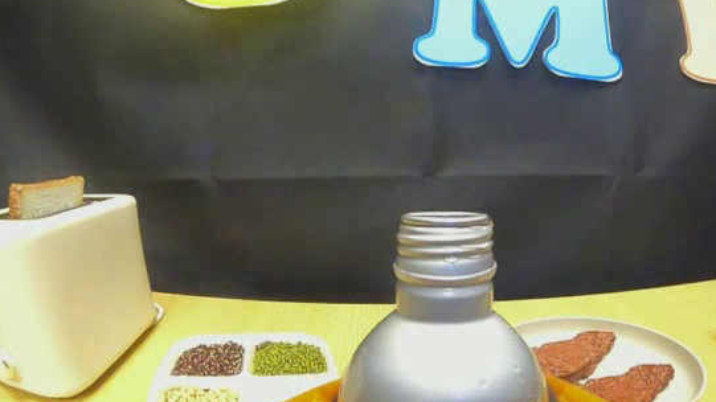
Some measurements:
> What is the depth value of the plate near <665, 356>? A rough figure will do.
308 mm
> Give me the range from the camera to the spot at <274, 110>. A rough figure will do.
547 mm
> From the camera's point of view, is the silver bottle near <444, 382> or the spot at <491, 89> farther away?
the spot at <491, 89>
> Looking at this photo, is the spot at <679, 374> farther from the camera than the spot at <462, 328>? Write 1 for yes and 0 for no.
1
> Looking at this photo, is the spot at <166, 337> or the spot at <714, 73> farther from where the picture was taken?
the spot at <714, 73>
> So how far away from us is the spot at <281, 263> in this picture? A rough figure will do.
568 mm
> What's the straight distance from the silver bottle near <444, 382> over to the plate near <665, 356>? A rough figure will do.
355 mm
